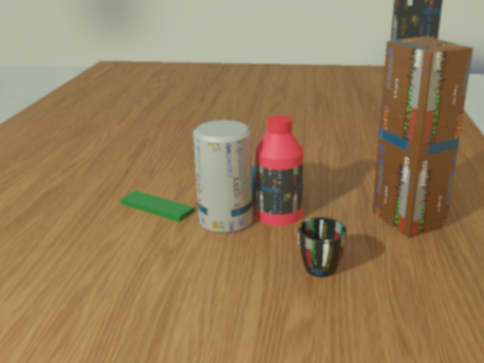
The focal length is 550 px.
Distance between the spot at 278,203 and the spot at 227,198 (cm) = 6.5 centimetres
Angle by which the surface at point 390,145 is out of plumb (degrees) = 0°
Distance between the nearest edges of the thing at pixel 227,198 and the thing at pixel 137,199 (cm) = 1.6 centimetres
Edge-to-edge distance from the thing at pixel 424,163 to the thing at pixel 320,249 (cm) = 9.9 centimetres
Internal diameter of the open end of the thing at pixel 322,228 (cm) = 4.5 centimetres
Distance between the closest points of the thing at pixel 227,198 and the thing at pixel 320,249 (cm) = 9.2 centimetres
